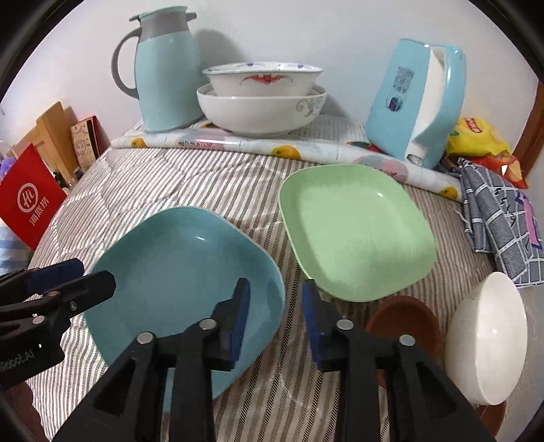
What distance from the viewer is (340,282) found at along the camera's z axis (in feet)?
0.55

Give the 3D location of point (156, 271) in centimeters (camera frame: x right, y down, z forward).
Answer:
(-10.1, 3.4, 15.5)

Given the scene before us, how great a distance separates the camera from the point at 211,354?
0.214 ft

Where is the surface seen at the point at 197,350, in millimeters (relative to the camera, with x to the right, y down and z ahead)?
(-28, 42, 62)

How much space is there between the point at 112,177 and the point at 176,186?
13.4 cm

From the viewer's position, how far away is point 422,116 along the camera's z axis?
193 millimetres

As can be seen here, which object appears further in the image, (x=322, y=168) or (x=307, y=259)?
(x=322, y=168)

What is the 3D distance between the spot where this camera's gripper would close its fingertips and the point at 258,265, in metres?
0.03

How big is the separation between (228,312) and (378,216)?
19.0 cm

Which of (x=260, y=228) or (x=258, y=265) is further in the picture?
(x=260, y=228)

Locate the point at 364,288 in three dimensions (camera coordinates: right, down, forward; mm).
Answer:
(75, 49, 163)

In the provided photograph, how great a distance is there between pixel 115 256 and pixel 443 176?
0.40 metres

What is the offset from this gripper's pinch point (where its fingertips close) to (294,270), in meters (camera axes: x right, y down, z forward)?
(0.014, -0.004, 0.043)

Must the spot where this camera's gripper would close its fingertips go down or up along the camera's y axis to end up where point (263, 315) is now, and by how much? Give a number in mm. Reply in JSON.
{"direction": "down", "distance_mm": 21}

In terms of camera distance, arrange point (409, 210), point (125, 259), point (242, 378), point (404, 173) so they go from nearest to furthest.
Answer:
point (242, 378)
point (125, 259)
point (409, 210)
point (404, 173)

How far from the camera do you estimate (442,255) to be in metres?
0.18

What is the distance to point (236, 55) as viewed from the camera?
0.29 m

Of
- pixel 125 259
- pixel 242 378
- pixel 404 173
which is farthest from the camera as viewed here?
pixel 404 173

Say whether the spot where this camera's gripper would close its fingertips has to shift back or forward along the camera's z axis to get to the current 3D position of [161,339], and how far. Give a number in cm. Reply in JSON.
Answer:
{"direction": "back", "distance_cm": 6.1}

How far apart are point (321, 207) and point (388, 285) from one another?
10.4cm

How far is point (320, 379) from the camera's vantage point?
0.12m

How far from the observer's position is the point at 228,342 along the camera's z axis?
70 mm

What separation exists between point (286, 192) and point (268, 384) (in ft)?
0.53

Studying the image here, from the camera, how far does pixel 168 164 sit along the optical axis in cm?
25.6

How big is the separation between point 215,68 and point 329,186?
0.895ft

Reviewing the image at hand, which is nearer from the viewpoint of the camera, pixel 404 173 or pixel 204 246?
pixel 204 246

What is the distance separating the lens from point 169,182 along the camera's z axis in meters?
0.23
